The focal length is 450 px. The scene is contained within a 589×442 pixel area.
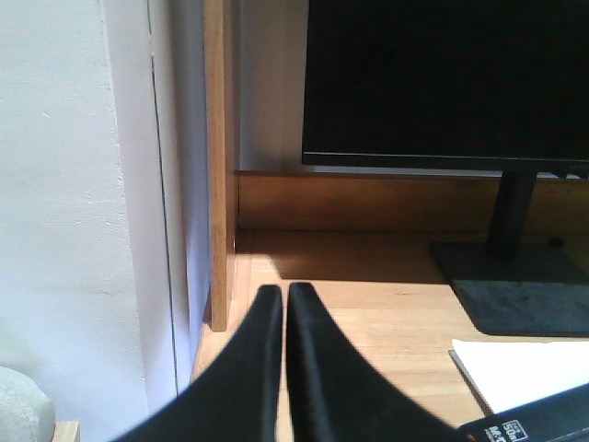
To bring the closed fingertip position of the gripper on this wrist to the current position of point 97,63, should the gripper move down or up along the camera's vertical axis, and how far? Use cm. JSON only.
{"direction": "up", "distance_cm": 13.0}

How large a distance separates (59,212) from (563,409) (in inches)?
15.23

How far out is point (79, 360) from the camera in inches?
17.12

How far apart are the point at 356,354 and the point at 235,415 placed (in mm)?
29

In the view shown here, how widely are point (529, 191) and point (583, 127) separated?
5.32 inches

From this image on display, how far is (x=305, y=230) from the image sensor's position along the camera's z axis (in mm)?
649

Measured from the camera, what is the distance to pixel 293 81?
0.60 meters

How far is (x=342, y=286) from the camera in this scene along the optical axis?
52.4 centimetres

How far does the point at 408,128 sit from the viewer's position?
0.42 metres

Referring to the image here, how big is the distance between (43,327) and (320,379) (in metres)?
0.41

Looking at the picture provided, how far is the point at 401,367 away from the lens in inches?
16.05

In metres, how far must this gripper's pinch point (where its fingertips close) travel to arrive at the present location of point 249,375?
0.04

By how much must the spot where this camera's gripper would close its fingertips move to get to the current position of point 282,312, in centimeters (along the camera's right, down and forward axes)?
(0.0, -0.6, -2.0)

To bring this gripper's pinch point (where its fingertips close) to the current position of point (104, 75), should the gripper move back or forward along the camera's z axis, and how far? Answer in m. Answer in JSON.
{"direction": "forward", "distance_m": 0.216}

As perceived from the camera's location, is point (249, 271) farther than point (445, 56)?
Yes

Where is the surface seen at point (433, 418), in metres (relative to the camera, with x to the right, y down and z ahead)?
(0.021, 0.030, 0.064)

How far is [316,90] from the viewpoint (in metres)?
0.41

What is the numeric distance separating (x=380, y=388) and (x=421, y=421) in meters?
0.01

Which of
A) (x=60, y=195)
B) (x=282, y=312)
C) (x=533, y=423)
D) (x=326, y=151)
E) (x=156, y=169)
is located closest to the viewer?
(x=282, y=312)

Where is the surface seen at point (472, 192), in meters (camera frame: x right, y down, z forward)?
(0.264, -0.013, 0.630)

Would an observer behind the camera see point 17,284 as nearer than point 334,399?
No

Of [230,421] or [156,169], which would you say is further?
[156,169]

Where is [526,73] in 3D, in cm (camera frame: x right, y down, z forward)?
(21.7, -11.4, 40.4)

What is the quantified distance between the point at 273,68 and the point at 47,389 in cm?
44.1

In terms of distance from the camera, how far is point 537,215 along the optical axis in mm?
647

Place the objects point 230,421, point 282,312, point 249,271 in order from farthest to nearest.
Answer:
point 249,271 > point 282,312 > point 230,421

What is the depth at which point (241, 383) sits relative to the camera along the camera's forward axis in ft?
0.24
